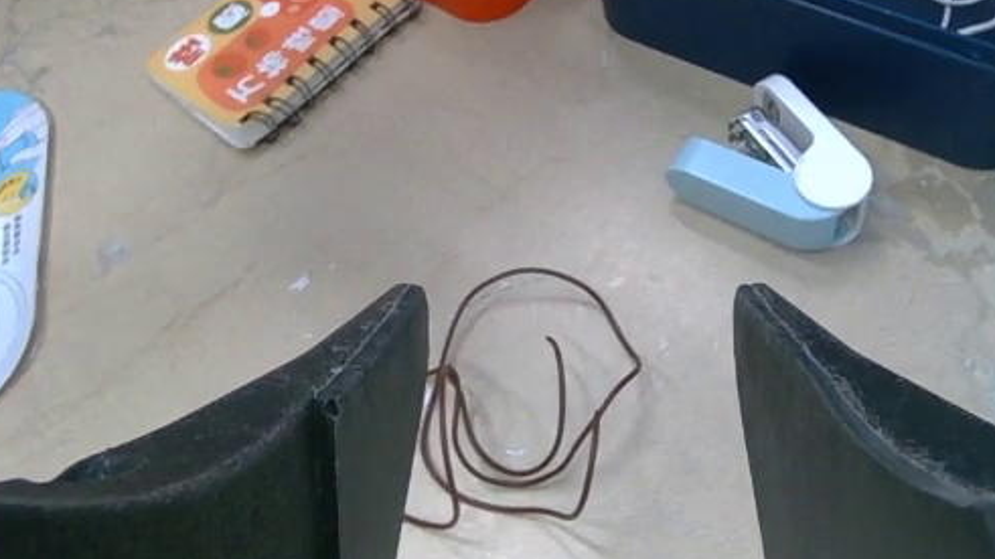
Q: Right or left? Which way must the small notebook be moved for it to appear horizontally centred in the photo?
A: right
Q: The gripper should back off from the navy tray near (955, 94); which way should it move sideways?
A: left
Q: In the picture, would the stapler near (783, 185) be moved right or left to get to the small notebook?
A: left
Q: Picture the gripper moving 60 millimetres forward the way it points: would its fingertips end up past the navy tray near (955, 94)?
A: no
Q: Moving the small notebook toward the stapler: up or down, as seen in the picture?
A: down
Q: To get to the stapler, does the navy tray near (955, 94) need to travel up or down in the frame?
A: down
